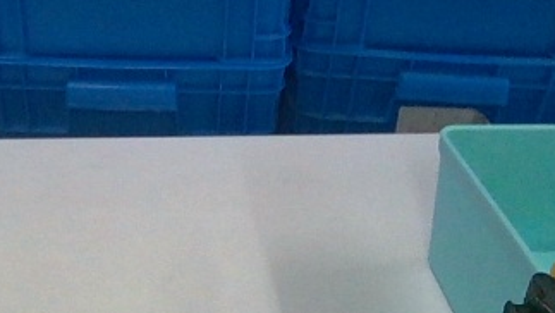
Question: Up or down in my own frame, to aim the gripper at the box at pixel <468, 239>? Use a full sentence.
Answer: To aim directly at the box at pixel <468, 239>, the end effector must shift, in its own frame, down.

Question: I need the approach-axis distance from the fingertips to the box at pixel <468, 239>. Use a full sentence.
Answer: Projected onto the approach axis, the distance from the fingertips to the box at pixel <468, 239> comes to 24.5 centimeters.

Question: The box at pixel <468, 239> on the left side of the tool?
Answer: no

